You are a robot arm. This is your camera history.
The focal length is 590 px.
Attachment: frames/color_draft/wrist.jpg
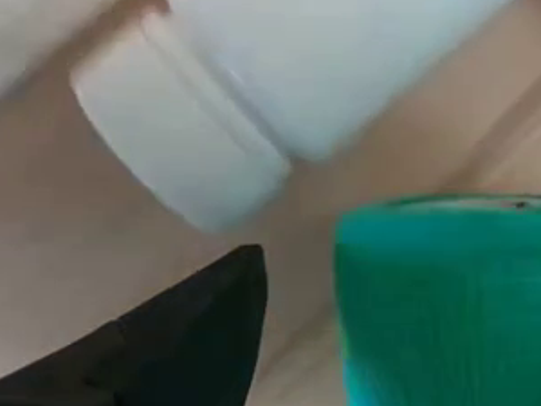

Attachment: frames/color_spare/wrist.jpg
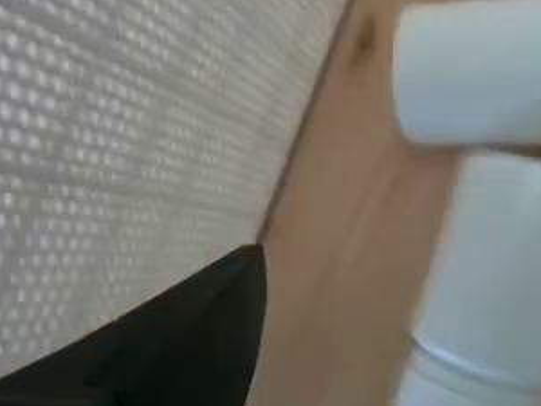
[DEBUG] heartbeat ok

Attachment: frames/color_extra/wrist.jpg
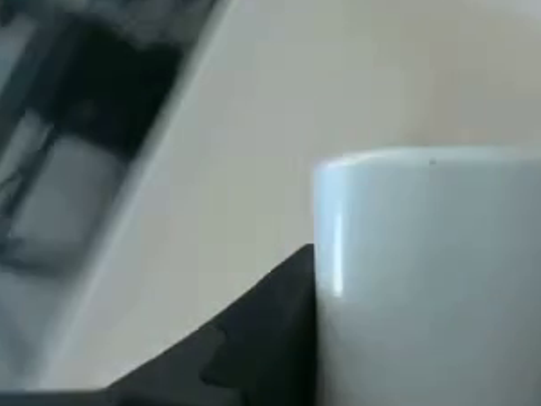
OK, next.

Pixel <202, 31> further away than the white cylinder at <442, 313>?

Yes.

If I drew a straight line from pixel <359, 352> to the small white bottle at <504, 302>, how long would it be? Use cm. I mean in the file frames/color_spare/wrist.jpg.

6 cm or so.

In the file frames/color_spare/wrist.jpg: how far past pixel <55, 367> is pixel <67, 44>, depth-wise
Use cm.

Pixel <67, 44> sits 4 cm further back.

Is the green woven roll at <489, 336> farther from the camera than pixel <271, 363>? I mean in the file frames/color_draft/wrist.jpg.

No.

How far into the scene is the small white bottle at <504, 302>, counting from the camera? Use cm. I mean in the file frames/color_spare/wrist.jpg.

That's 13 cm.

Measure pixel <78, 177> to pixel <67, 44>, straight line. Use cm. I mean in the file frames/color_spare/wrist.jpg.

I'd say 3 cm.

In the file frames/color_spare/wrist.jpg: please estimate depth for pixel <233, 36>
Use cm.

It's about 15 cm away.

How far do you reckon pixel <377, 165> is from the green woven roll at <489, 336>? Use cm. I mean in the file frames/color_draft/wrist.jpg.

Estimated: 5 cm.

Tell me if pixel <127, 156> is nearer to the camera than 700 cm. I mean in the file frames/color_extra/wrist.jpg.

Yes.

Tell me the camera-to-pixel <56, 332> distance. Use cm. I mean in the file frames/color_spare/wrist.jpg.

Estimated at 13 cm.

